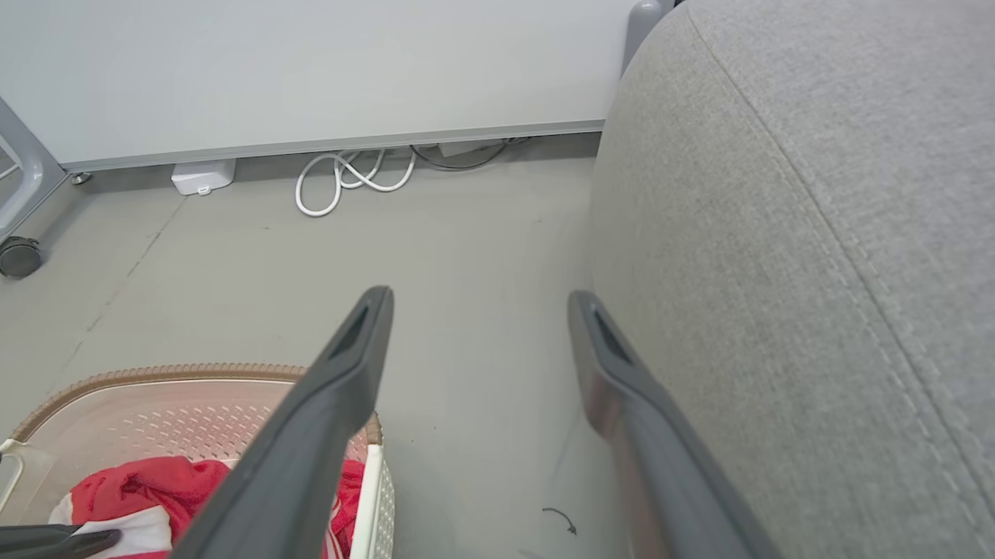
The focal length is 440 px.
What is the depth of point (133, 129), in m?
0.668
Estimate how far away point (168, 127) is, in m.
0.666
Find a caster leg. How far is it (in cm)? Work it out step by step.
Pixel: (14, 256)
Edge pixels: (1, 274), (35, 239)
Apparent size = sqrt((35 - 1)^2 + (274 - 239)^2) = 49 px
Physical size ≈ 7.0 cm
Depth = focal length * physical size / apparent size = 440 * 7.0 / 49 = 62.9 cm
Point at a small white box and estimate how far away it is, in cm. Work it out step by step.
Pixel: (202, 176)
Edge pixels: (172, 181), (233, 175)
Apparent size = sqrt((233 - 172)^2 + (181 - 175)^2) = 61 px
Physical size ≈ 9.8 cm
Depth = focal length * physical size / apparent size = 440 * 9.8 / 61 = 70.7 cm
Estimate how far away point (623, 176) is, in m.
0.303
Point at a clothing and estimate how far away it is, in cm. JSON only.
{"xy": [145, 490], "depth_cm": 29.9}
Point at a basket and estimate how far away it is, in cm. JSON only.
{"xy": [181, 374], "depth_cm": 33.6}
